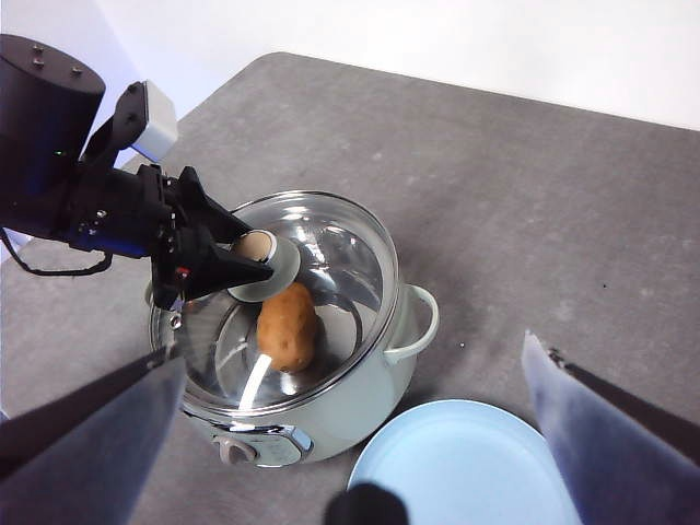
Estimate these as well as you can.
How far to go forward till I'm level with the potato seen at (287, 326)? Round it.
Around 30 centimeters forward.
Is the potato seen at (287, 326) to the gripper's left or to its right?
Should be left.
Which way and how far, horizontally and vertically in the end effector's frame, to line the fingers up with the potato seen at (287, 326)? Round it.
It's 7 centimeters left and 16 centimeters down in the gripper's frame.
